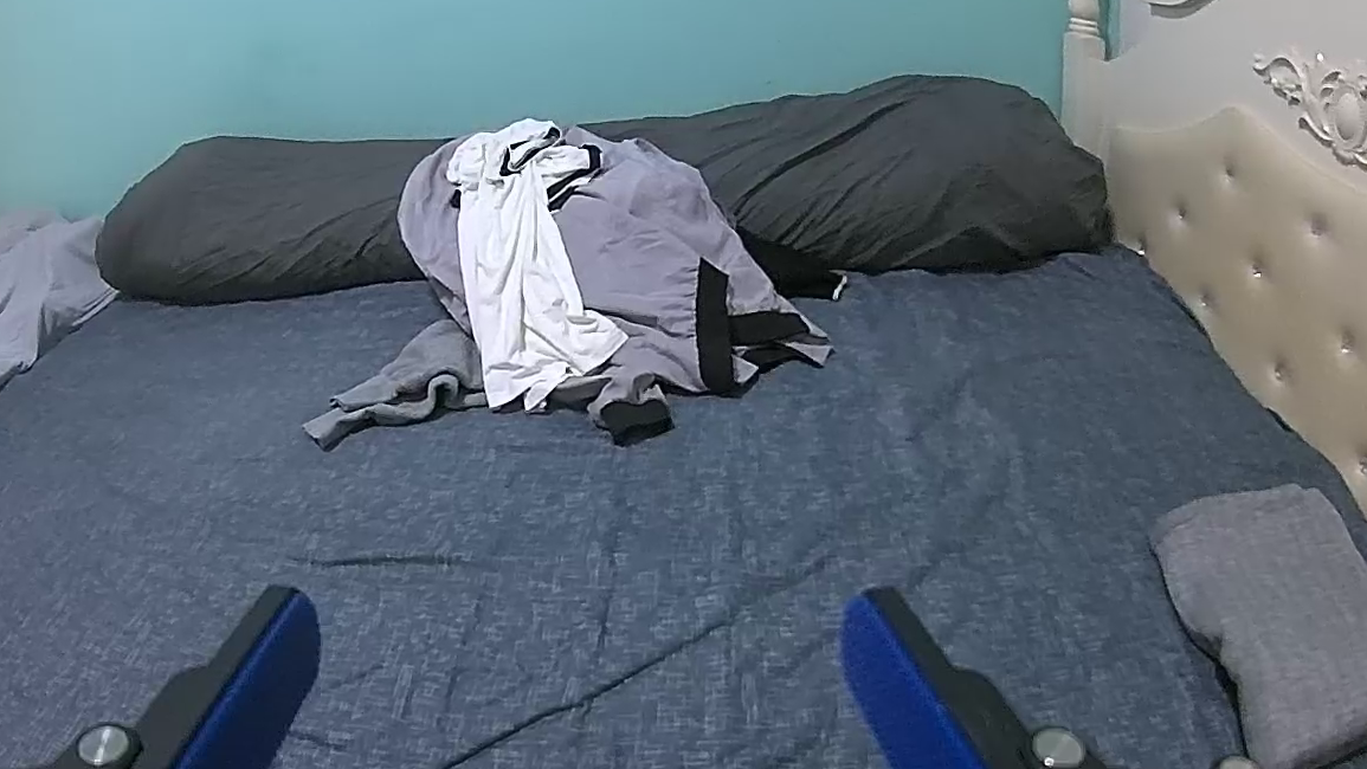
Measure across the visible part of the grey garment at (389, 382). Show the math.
Physical size ~ 18.2 cm
Edges: (332, 398), (478, 358)
Size in the image = sqrt((478 - 332)**2 + (398 - 358)**2) = 151 px
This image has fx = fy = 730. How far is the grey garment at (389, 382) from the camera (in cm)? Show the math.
Depth = focal length * physical size / size in the image = 730 * 18.2 / 151 = 88.0 cm
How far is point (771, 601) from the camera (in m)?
0.555
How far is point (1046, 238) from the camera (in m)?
0.865
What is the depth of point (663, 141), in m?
1.066
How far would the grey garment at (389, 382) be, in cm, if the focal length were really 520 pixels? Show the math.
Depth = focal length * physical size / size in the image = 520 * 18.2 / 151 = 62.7 cm
